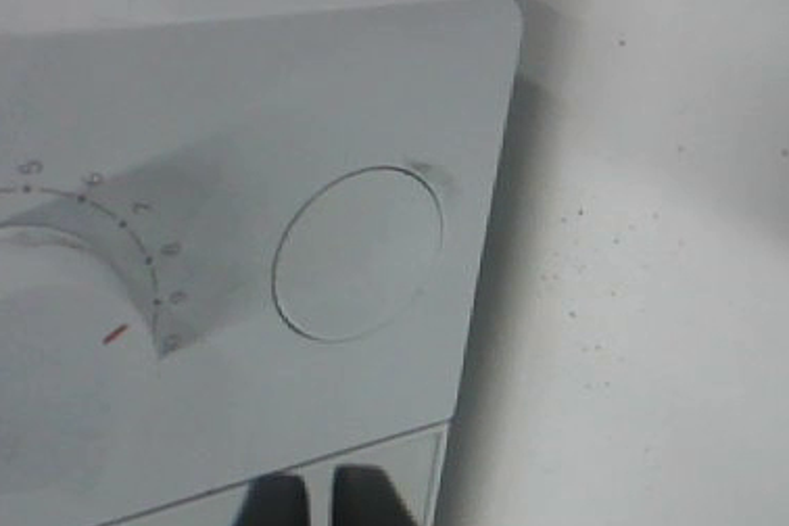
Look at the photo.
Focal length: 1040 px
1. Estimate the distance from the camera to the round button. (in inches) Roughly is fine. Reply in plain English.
Relative to the camera, the round button sits at a depth of 7 inches.
